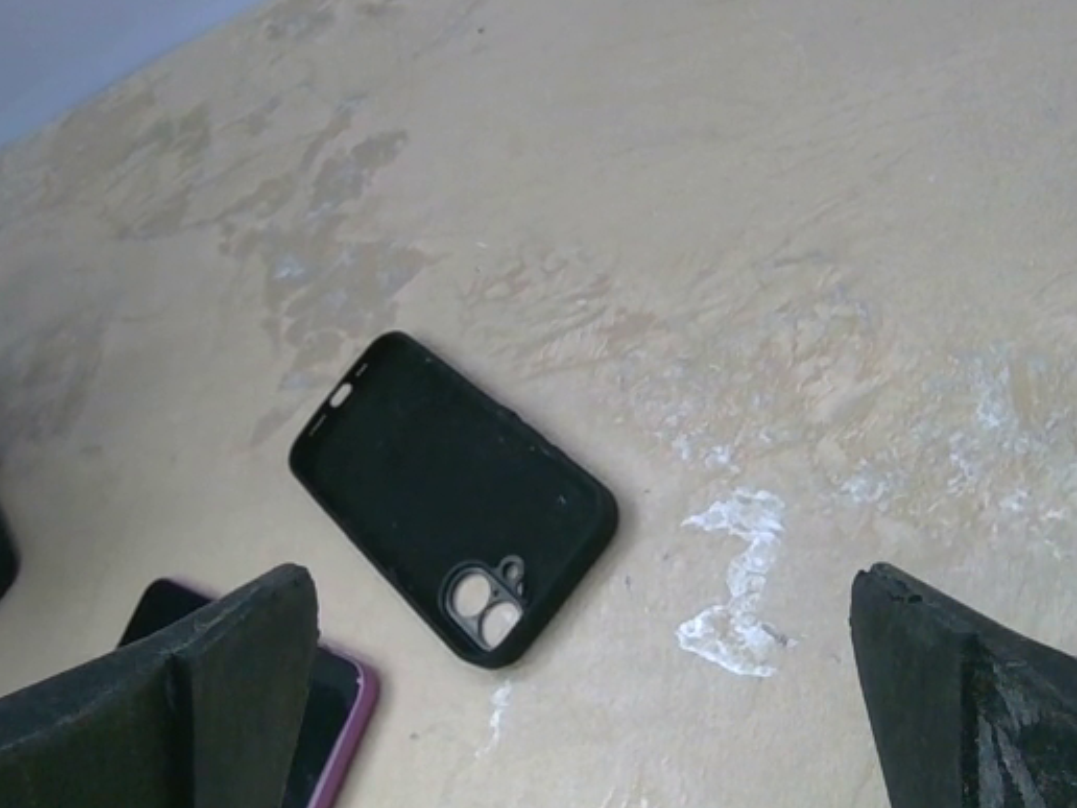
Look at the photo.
How wide should I open the fingers to get around the black case at pixel (443,485)? Answer in mm. Digits only.
Answer:
77
I want to know how far the black case at pixel (443,485) is from the phone at pixel (345,683). Answer in mm. Digits only.
Answer:
80
Estimate depth: the black case at pixel (443,485). Answer in mm. Digits only.
Answer:
341
